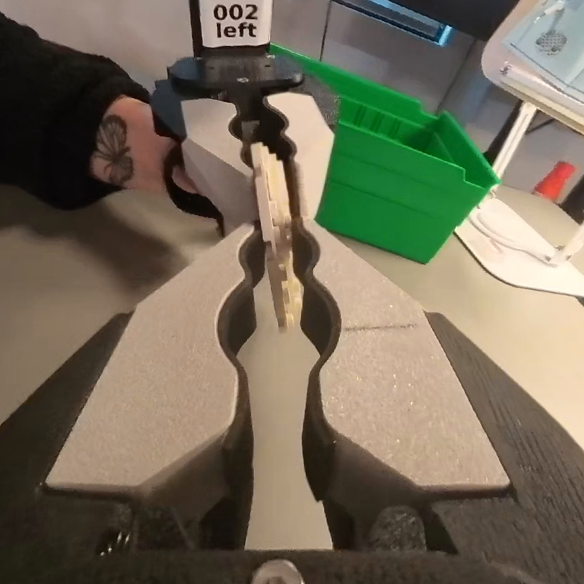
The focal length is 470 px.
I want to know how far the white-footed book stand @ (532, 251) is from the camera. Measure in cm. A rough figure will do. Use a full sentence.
Looking through the camera, the white-footed book stand @ (532, 251) is about 57 centimeters away.
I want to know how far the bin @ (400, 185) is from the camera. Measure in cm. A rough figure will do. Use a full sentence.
Looking through the camera, the bin @ (400, 185) is about 40 centimeters away.
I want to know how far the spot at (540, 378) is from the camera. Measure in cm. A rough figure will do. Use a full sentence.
Looking through the camera, the spot at (540, 378) is about 38 centimeters away.
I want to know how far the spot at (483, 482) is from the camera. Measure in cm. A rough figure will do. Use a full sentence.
Looking through the camera, the spot at (483, 482) is about 7 centimeters away.
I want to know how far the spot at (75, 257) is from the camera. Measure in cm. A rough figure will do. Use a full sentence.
Looking through the camera, the spot at (75, 257) is about 30 centimeters away.
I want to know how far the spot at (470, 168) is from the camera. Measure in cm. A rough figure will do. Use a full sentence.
Looking through the camera, the spot at (470, 168) is about 45 centimeters away.
